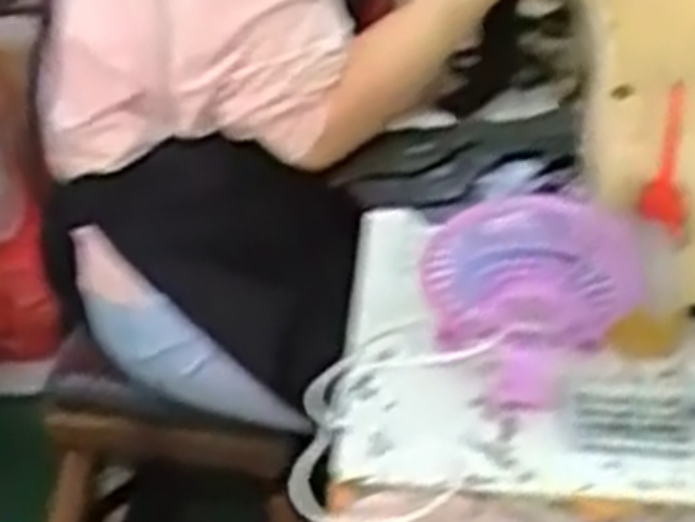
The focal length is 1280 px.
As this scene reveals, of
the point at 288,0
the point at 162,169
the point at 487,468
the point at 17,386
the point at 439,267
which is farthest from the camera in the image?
the point at 17,386

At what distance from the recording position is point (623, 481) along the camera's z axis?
71.6 centimetres

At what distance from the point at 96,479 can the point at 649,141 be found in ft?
3.146

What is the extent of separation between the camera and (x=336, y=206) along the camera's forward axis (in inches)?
46.99

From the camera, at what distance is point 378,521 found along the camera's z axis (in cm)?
70.6

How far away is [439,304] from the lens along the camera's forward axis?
0.816 meters

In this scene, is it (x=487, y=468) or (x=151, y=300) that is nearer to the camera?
(x=487, y=468)

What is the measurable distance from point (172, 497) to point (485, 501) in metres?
0.934

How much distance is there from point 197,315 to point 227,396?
0.365 feet

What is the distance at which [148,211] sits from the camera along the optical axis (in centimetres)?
121.9

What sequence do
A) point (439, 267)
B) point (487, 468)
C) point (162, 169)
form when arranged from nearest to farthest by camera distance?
point (487, 468) → point (439, 267) → point (162, 169)

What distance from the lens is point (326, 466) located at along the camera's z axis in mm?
715

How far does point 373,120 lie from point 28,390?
1.323 meters

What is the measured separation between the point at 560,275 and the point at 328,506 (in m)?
0.183

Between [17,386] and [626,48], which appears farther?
[17,386]

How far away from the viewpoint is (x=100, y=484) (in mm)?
1579

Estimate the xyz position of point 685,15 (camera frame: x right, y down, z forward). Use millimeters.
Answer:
(203, -147, 754)

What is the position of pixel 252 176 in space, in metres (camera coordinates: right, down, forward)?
(-0.083, -0.075, 1.155)

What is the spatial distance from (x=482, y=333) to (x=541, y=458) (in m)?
0.095

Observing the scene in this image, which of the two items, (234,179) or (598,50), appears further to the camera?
(234,179)

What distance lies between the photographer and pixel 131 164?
1202mm

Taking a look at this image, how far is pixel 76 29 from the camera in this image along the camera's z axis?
1137 millimetres

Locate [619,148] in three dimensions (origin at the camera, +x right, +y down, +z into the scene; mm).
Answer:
(180, -75, 836)
